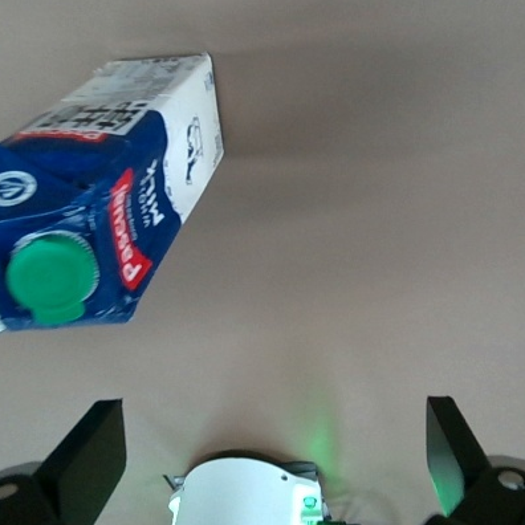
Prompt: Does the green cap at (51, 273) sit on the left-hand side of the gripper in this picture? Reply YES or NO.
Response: YES

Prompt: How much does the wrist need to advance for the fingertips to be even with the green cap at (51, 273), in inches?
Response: 1.8

